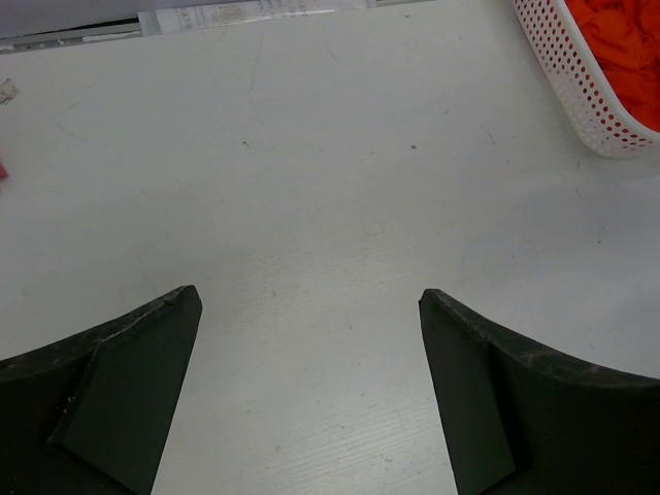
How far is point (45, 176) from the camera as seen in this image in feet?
1.40

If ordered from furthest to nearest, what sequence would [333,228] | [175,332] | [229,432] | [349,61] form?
[349,61], [333,228], [229,432], [175,332]

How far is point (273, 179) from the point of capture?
465 mm

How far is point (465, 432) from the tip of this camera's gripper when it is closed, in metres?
0.07

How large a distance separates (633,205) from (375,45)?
407mm

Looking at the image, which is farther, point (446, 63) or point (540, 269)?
point (446, 63)

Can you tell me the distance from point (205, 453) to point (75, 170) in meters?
0.32

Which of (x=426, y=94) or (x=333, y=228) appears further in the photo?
(x=426, y=94)

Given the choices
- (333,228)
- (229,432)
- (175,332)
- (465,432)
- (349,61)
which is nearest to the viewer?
(465,432)

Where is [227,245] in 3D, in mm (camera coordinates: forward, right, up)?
(437, -102, 6)

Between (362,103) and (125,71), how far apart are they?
287 millimetres

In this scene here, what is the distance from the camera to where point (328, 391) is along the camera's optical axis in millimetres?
413

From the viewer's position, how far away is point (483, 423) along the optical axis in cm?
9.2

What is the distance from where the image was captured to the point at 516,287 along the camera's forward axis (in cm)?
47.7

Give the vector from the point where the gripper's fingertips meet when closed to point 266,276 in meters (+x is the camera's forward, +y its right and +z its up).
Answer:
(0.285, -0.054, -0.011)

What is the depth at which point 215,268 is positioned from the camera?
42.8 centimetres

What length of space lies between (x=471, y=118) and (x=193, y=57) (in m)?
0.36

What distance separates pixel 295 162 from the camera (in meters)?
0.47

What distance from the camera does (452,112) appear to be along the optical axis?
0.53 metres

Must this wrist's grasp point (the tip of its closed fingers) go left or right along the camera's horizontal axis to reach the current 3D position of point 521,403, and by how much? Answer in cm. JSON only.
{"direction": "right", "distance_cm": 4.2}

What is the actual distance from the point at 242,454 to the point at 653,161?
653 mm

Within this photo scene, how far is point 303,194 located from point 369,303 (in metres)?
0.14

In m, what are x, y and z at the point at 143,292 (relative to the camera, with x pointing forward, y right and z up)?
(0.411, -0.182, -0.042)

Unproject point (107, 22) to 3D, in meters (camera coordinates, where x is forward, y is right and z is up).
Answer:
(0.506, -0.271, 0.290)

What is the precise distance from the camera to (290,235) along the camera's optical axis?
1.478 ft

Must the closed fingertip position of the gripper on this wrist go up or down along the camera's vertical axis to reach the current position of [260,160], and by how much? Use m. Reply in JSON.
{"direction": "up", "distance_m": 0.122}

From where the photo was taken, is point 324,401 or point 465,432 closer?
point 465,432
